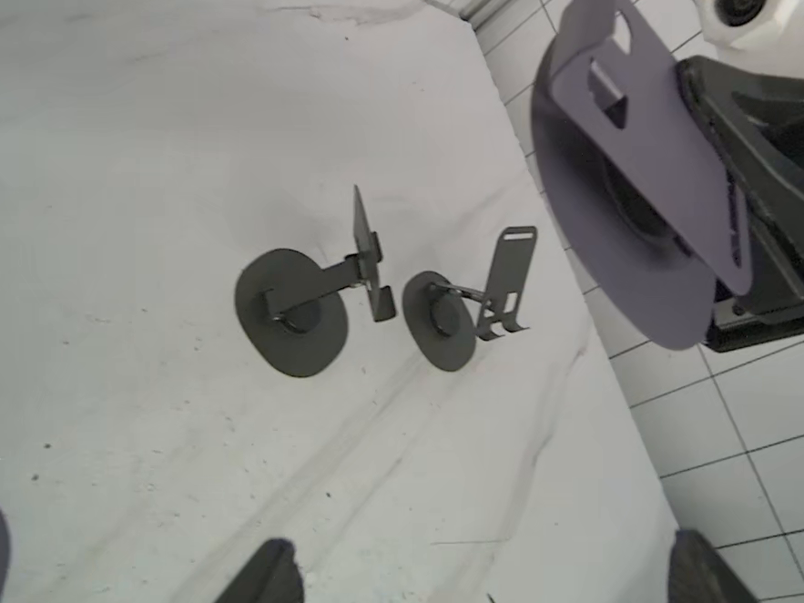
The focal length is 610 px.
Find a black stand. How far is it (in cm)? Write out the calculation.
Position in the image: (436, 312)
Edge pixels: (413, 334), (525, 276)
Size in the image = √((525 − 413)² + (334 − 276)²) = 126 px
True size ≈ 10.2 cm
Depth = focal length × true size ÷ size in the image = 610 × 10.2 ÷ 126 = 49.4 cm
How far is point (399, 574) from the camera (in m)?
0.387
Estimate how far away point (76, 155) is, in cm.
35.2
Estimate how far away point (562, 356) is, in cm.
65.8
